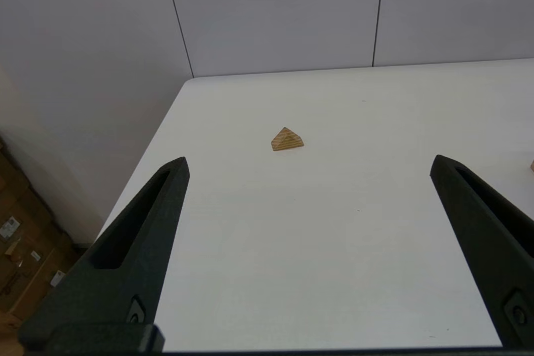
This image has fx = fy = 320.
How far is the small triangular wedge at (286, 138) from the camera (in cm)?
49.8
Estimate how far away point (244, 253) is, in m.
0.355
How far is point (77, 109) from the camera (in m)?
0.777
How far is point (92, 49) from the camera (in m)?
0.679
